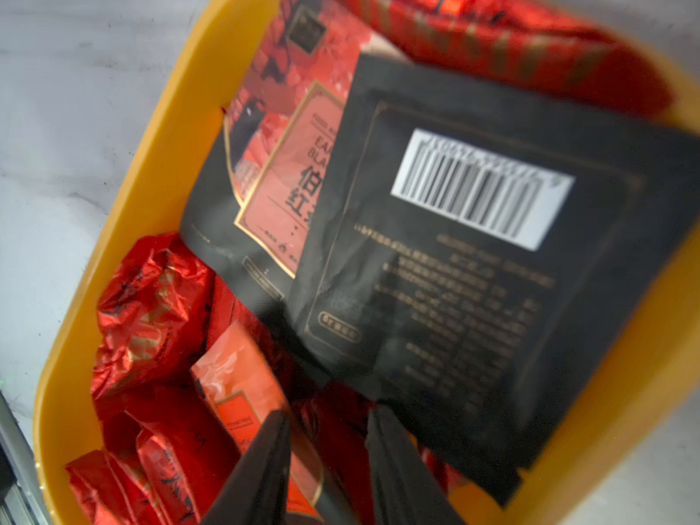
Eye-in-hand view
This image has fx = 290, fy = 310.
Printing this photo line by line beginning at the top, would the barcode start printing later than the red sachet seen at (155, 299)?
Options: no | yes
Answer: no
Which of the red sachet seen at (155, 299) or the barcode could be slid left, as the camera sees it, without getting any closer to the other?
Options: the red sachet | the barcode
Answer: the red sachet
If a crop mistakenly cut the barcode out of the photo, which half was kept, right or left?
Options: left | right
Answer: left
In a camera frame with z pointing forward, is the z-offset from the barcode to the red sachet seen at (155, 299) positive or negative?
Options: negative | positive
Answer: positive
